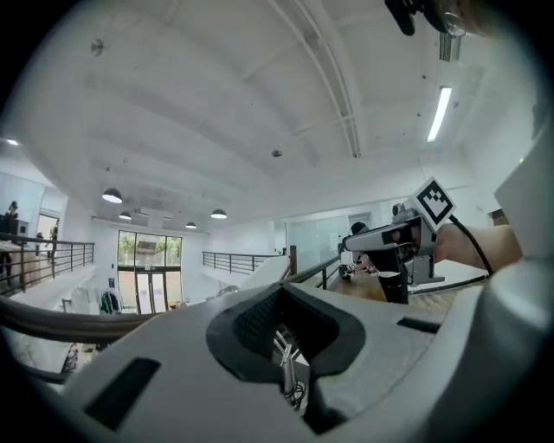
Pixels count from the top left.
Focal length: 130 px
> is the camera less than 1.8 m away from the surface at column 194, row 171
nope
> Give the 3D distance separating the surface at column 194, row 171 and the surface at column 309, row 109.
3.93 m
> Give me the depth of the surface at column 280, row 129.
2.64 m
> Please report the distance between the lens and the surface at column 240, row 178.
4.65 m
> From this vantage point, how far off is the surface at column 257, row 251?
5.08 m
